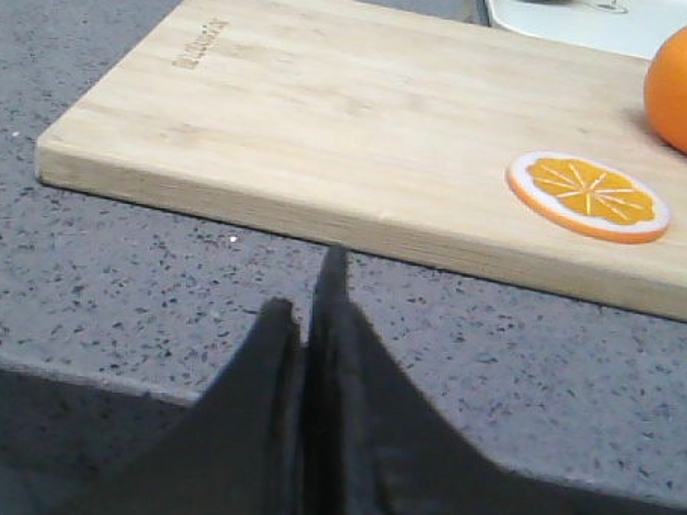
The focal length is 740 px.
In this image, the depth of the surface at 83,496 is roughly 7 cm.
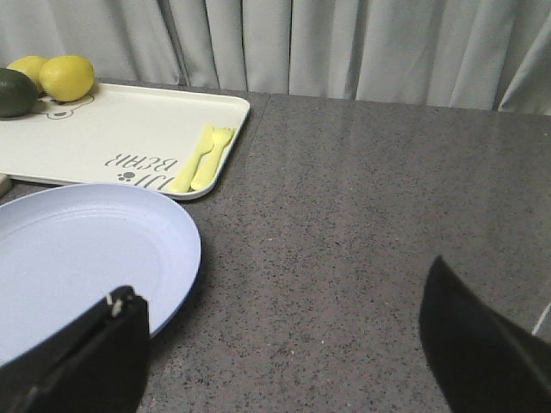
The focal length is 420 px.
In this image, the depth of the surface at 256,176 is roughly 52 cm.
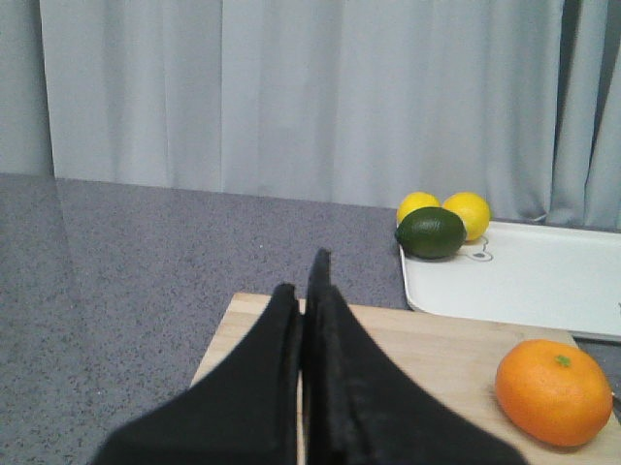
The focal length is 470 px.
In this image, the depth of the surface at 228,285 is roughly 54 cm.
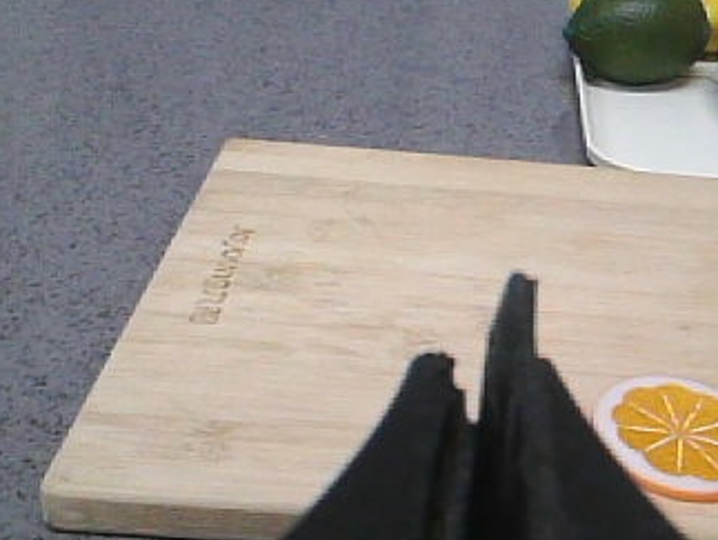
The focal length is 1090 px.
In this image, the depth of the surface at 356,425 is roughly 36 cm.
